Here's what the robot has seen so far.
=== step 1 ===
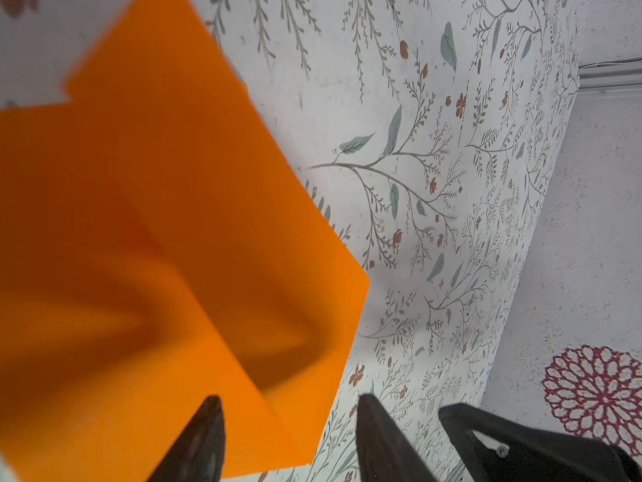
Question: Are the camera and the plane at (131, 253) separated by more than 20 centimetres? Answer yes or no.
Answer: no

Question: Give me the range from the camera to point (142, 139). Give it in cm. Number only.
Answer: 8

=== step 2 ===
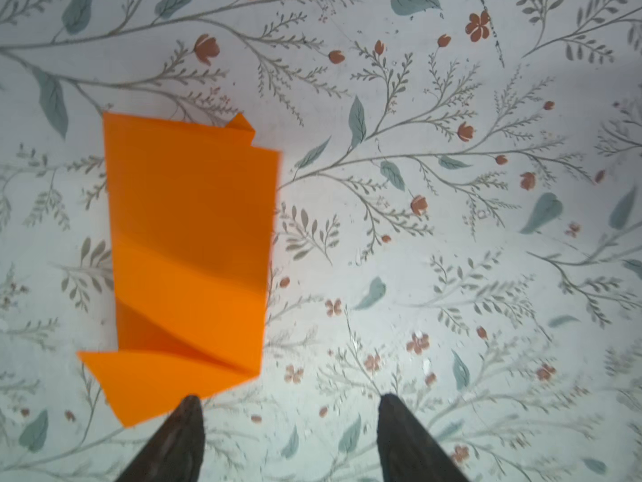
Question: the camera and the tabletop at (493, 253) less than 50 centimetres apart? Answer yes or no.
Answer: yes

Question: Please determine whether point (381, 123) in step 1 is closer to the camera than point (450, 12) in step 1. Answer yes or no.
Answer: yes

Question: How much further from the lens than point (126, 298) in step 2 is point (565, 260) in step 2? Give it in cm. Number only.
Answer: 5

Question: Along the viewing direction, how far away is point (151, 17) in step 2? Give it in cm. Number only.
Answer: 17

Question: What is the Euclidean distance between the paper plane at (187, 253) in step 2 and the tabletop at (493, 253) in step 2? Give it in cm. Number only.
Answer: 21

